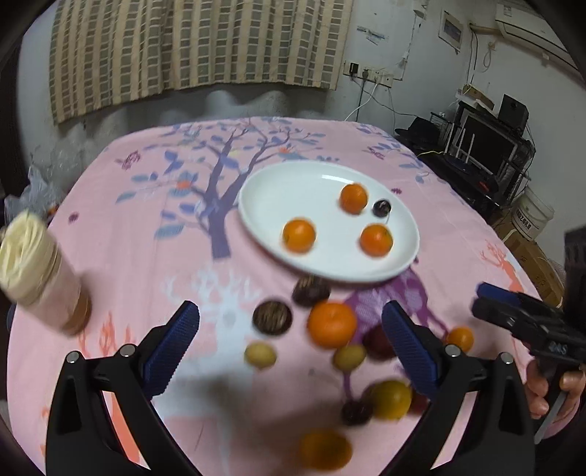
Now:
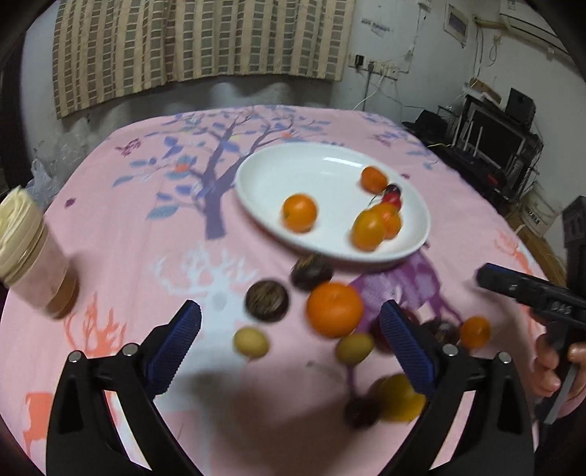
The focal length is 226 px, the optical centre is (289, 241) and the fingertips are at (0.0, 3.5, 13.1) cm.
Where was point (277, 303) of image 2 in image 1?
[281, 320]
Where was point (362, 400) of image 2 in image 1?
[357, 402]
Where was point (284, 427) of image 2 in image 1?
[289, 428]
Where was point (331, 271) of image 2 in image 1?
[328, 290]
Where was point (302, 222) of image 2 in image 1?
[302, 244]
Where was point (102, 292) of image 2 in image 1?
[116, 310]
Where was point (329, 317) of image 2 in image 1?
[327, 331]
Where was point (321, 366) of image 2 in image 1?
[320, 373]
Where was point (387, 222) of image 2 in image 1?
[380, 240]
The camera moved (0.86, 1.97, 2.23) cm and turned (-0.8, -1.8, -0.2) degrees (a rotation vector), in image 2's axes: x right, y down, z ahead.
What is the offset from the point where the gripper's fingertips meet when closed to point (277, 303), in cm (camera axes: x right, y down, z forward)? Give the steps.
In image 1: (281, 320)
Lens distortion: too large to triangulate
Depth: about 17.2 cm
Right of the camera: about -1.0 cm
Down from the camera: about 4.9 cm
Offset = (right, down, depth) - fingertips = (-1.0, 4.9, 17.2) - (0.0, 3.5, 13.1) = (-1.0, 1.4, 4.1) cm
Between the fingers? no
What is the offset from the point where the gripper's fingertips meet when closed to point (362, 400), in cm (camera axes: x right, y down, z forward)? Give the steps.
In image 1: (357, 402)
Lens distortion: too large to triangulate
Depth: about 11.6 cm
Right of the camera: about 4.8 cm
Down from the camera: about 10.5 cm
Offset = (right, down, depth) - fingertips = (4.8, 10.5, 11.6) - (0.0, 3.5, 13.1) = (4.8, 7.0, -1.5) cm
Between the fingers? no
